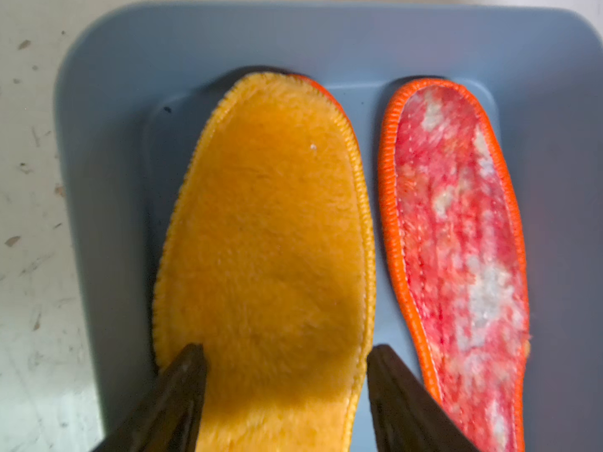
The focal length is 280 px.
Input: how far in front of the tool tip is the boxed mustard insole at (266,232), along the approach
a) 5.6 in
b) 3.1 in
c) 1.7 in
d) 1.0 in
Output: d)
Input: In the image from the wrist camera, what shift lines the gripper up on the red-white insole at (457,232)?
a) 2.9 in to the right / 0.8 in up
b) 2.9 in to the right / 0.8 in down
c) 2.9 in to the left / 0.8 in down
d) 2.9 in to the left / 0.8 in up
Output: a)
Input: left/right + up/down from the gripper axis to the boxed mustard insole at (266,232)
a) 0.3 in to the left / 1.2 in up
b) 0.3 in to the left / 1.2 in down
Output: a)
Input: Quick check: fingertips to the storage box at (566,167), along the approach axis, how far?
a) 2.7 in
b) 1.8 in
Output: b)
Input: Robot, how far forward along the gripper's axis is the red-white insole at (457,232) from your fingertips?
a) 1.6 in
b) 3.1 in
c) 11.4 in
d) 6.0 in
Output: a)
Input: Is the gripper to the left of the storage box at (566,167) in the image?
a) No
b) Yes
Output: b)
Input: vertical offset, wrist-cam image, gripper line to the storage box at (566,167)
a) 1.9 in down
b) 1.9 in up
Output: b)
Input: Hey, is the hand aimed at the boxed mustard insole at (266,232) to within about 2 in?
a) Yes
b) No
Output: a)
